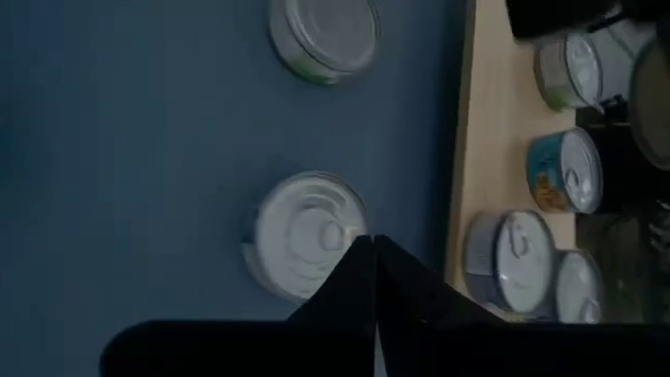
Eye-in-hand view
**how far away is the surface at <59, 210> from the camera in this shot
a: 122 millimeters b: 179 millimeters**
b

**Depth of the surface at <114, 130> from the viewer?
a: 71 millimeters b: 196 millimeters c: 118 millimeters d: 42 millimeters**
b

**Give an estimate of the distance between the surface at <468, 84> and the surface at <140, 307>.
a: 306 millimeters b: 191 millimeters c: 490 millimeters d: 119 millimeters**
a

